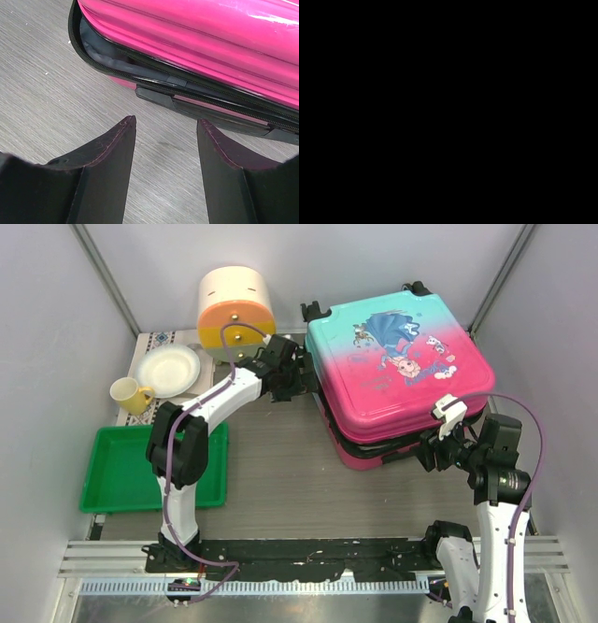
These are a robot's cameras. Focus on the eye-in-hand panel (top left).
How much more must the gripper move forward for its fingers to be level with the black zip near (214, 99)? 0.061 m from the fingertips.
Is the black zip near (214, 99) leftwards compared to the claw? No.
